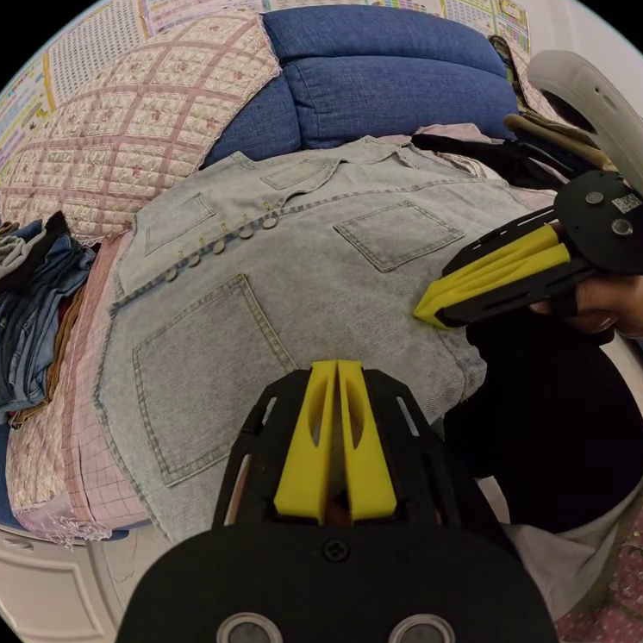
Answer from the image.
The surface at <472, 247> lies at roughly 29 centimetres from the camera.
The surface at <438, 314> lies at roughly 30 centimetres from the camera.
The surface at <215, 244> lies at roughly 54 centimetres from the camera.
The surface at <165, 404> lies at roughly 30 centimetres from the camera.
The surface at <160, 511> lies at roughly 21 centimetres from the camera.
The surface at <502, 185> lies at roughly 54 centimetres from the camera.
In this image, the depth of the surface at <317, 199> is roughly 59 centimetres.
